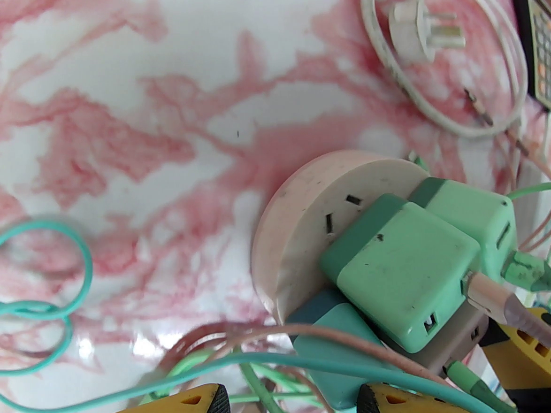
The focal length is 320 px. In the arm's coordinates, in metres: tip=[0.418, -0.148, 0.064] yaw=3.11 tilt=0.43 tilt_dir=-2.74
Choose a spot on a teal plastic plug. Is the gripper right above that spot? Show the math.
Teal plastic plug: at (401, 263)
Going straight down, the gripper lands at: (224, 304)
Error right in the image ~ 0.045 m
Error up in the image ~ 0.035 m
Image right, in the arm's axes = (cos(yaw), sin(yaw)) = (cos(3.11), sin(3.11)) = (-1.000, 0.032)
Image up, in the arm's axes = (-sin(yaw), cos(yaw)) = (-0.032, -1.000)
Move = error right * image right + error up * image up = 0.045 * (-1.000, 0.032) + 0.035 * (-0.032, -1.000) = (-0.046, -0.034) m
Goal = tip + move = (0.418, -0.148) + (-0.046, -0.034) = (0.372, -0.182) m
Length of the move = sqrt((-0.046)**2 + (-0.034)**2) = 0.057 m
Lined up (within 0.02 m)? 0.057 >= 0.02, so no
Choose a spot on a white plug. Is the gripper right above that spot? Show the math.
White plug: at (416, 30)
Going straight down, the gripper lands at: (224, 304)
Error right in the image ~ 0.086 m
Error up in the image ~ 0.136 m
Image right, in the arm's axes = (cos(yaw), sin(yaw)) = (cos(3.11), sin(3.11)) = (-1.000, 0.032)
Image up, in the arm's axes = (-sin(yaw), cos(yaw)) = (-0.032, -1.000)
Move = error right * image right + error up * image up = 0.086 * (-1.000, 0.032) + 0.136 * (-0.032, -1.000) = (-0.090, -0.133) m
Goal = tip + move = (0.418, -0.148) + (-0.090, -0.133) = (0.328, -0.281) m
Length of the move = sqrt((-0.090)**2 + (-0.133)**2) = 0.161 m
Lined up (within 0.02 m)? 0.161 >= 0.02, so no
